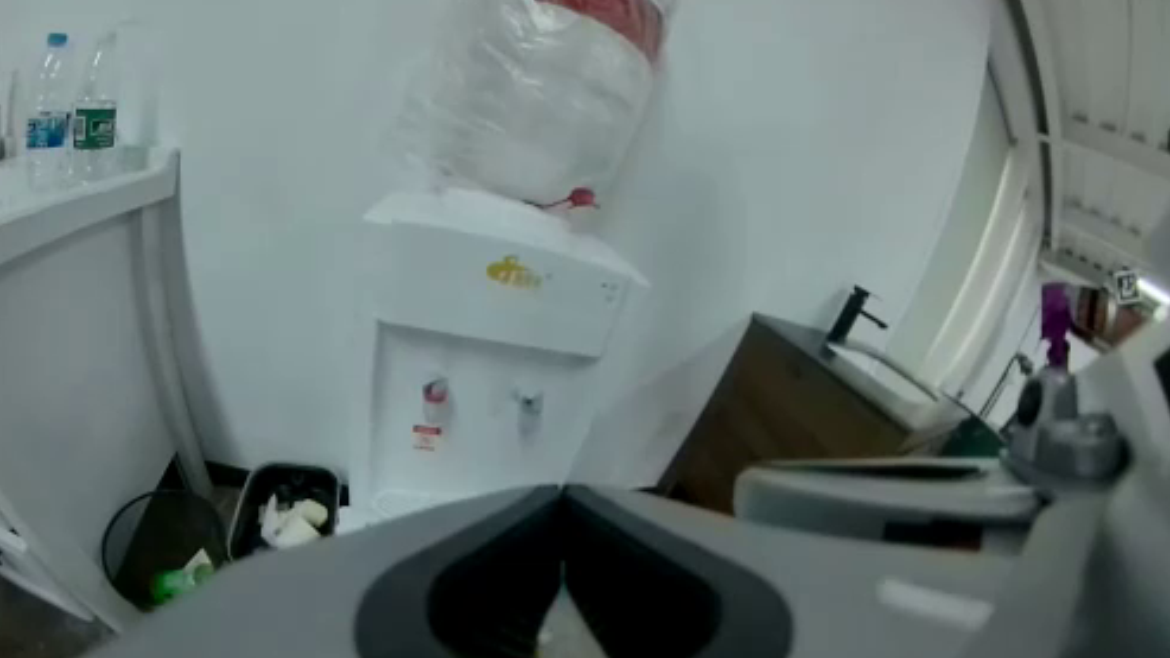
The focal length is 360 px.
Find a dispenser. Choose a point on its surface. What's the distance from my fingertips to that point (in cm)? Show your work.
Where the fingertips would meet: pixel (572, 473), depth ≈ 11.0 cm
Dispenser: pixel (497, 357), depth ≈ 38.9 cm
Forward = object depth − fingertip depth = 38.9 − 11.0 = 27.9 cm
Right of the fingertips ≈ -6.3 cm
Down from the fingertips ≈ 0.0 cm
Straight-line distance = √(forward² + right² + down²) = √(27.9² + (-6.3)² + 0.0²) = 28.6 cm
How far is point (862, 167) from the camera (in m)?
0.734
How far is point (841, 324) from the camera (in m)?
0.941
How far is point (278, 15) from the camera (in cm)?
34.4
